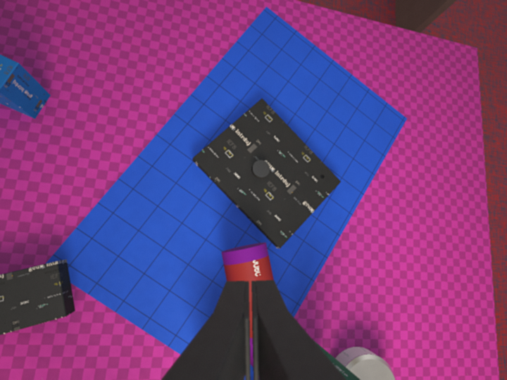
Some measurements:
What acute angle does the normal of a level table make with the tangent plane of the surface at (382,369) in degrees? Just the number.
90

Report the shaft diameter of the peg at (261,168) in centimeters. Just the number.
2.4

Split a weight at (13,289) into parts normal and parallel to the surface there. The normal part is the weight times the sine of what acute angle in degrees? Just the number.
90

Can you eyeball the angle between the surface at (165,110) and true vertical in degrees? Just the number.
90

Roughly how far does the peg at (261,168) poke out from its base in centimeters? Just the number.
0.7

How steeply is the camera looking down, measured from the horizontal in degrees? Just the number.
75

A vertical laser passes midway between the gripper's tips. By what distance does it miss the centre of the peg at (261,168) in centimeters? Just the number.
13.4

